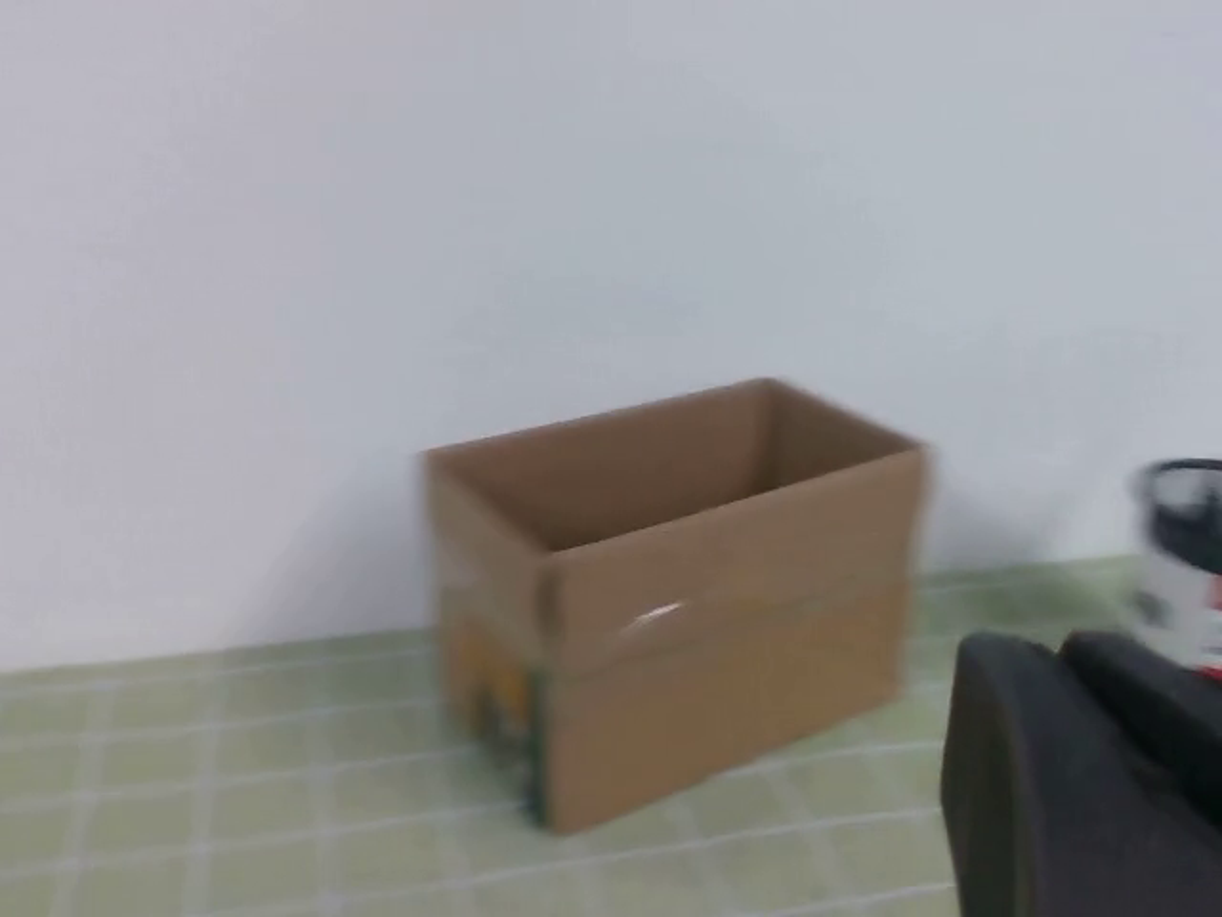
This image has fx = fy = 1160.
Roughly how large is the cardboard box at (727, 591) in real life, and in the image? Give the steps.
Real span: about 22.0 cm
Endpoints: (442, 653), (913, 552)
Span in the image = sqrt((913 - 442)^2 + (653 - 552)^2) = 482 px
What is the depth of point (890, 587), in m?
0.529
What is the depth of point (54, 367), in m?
0.523
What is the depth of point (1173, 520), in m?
0.567
